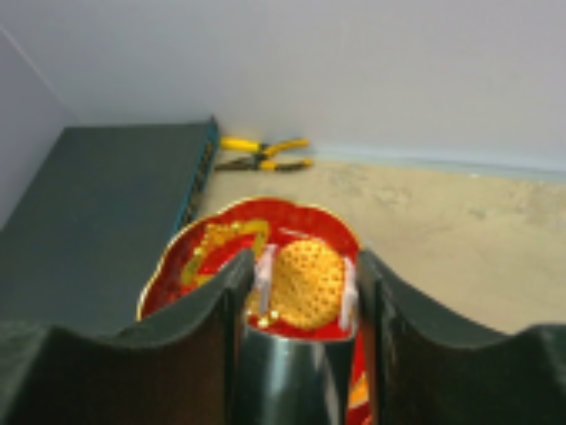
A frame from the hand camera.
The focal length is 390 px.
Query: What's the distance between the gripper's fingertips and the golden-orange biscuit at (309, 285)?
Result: 0.028 m
